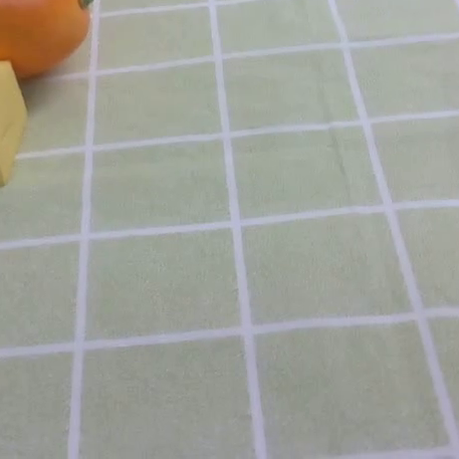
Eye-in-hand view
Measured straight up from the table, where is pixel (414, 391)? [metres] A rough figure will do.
About 0.00 m
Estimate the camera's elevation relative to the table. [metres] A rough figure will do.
About 0.22 m
